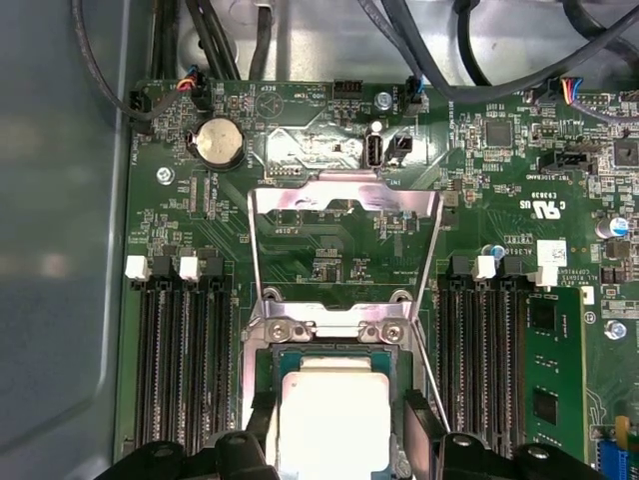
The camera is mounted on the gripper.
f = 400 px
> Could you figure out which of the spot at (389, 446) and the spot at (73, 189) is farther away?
spot at (389, 446)
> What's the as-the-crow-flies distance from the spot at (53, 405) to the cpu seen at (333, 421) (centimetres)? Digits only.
9.6
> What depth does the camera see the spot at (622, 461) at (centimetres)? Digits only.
15.5
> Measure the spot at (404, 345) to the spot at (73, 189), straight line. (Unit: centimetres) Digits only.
13.8
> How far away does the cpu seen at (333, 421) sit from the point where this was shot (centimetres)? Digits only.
15.1
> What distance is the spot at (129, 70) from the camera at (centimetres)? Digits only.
17.2
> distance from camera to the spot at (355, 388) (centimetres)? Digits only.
15.3
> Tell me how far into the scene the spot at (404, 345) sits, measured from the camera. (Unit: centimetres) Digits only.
16.5
